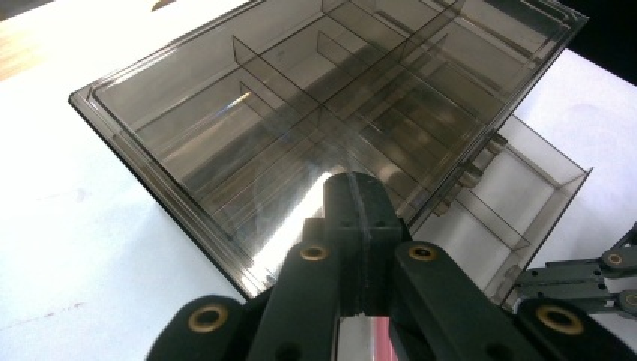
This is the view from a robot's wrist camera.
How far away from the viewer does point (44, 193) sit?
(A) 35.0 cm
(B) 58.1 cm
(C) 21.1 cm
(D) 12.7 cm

(C) 21.1 cm

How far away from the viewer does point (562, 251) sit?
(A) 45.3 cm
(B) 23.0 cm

(B) 23.0 cm

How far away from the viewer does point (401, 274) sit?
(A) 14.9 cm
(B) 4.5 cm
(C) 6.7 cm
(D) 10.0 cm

(C) 6.7 cm

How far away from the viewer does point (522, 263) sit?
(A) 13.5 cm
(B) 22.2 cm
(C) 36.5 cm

(B) 22.2 cm

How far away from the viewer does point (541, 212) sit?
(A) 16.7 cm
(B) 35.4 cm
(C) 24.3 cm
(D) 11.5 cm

(C) 24.3 cm

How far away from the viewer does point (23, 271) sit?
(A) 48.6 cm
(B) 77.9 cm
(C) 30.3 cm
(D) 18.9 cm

(D) 18.9 cm

